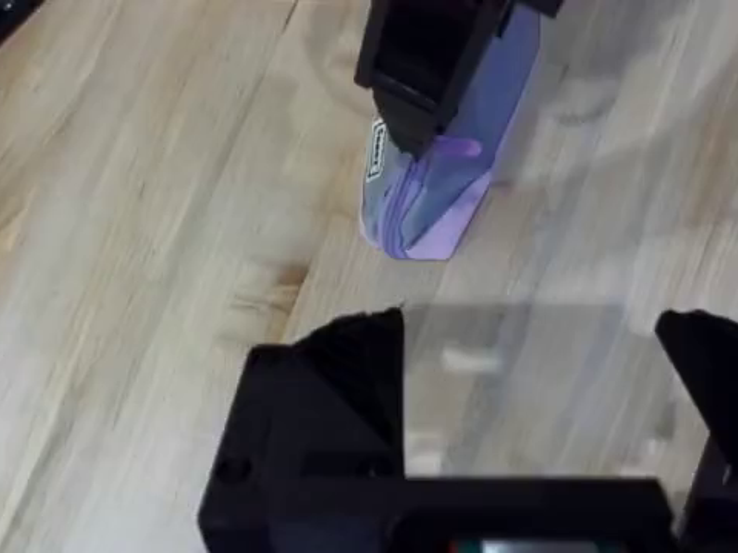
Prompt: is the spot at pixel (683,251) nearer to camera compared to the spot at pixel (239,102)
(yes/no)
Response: Yes

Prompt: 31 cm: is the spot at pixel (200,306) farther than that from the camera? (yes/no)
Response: Yes

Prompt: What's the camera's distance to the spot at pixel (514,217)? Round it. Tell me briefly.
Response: The spot at pixel (514,217) sits about 38 cm away.

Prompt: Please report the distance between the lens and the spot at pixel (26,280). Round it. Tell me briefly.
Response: Its depth is about 45 cm.

